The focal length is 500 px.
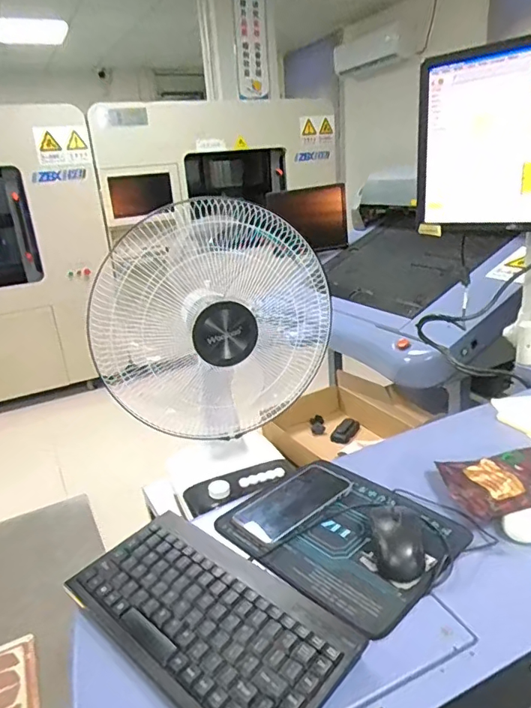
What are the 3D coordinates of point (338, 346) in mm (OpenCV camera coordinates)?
(264, -26, 1799)

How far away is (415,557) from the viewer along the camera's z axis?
0.55 meters

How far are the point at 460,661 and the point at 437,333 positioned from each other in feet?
3.95

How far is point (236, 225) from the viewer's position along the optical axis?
96.2 centimetres

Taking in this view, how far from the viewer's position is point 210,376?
995 mm

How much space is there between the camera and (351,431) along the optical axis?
1.37 metres

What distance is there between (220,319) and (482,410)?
492mm

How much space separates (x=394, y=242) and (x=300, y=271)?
3.877 feet

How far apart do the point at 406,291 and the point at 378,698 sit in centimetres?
172.0

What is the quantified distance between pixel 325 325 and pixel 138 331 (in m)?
0.38

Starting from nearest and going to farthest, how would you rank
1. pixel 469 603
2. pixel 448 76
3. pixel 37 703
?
pixel 469 603, pixel 37 703, pixel 448 76

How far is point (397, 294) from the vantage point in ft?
6.52

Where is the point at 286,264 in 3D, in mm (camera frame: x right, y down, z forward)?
(41, -180, 1001)

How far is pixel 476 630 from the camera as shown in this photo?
18.73 inches

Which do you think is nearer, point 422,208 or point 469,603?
point 469,603

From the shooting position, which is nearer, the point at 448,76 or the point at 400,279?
the point at 448,76

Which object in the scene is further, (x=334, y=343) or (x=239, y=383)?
(x=334, y=343)

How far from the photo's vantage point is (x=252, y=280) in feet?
3.31

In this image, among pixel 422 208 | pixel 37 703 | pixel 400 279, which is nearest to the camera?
pixel 37 703

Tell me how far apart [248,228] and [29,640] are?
812 mm

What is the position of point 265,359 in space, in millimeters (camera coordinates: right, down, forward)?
(-1, 12, 1021)

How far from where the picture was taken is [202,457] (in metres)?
1.17

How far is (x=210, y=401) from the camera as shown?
1029 millimetres
